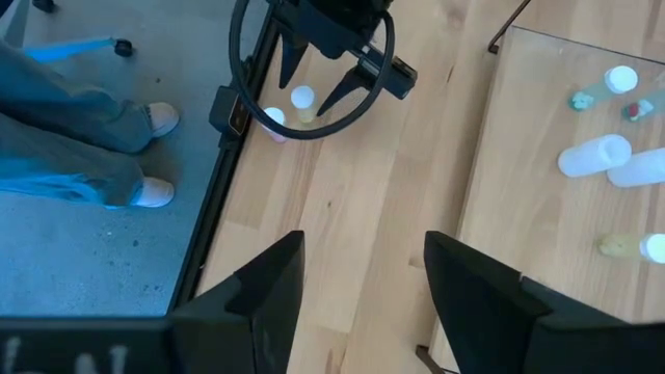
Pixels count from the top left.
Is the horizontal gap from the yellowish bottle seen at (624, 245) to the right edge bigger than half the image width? no
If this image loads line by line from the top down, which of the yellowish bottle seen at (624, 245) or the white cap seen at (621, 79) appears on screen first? the white cap
